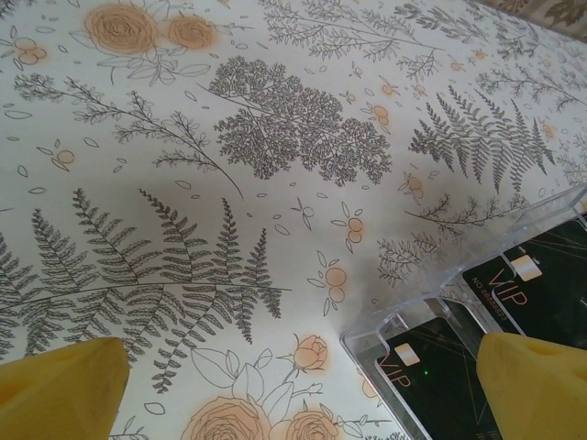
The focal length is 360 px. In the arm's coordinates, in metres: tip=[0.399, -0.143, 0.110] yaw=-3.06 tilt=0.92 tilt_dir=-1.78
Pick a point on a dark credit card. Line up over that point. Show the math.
Dark credit card: at (537, 300)
Going straight down, the gripper lands at: (236, 363)
Gap right in the picture ≈ 0.121 m
Gap up in the picture ≈ 0.024 m
Picture right, in the arm's axes = (cos(yaw), sin(yaw)) = (cos(-3.06), sin(-3.06)) = (-0.997, -0.082)
Picture up, in the arm's axes = (-sin(yaw), cos(yaw)) = (0.082, -0.997)
Move = gap right × picture right + gap up × picture up = 0.121 × (-0.997, -0.082) + 0.024 × (0.082, -0.997) = (-0.119, -0.034) m
Goal = tip + move = (0.399, -0.143) + (-0.119, -0.034) = (0.280, -0.177) m
Distance to move = √((-0.119)² + (-0.034)²) = 0.124 m
Already lined up (within 0.02 m)? 0.124 ≥ 0.02, so no
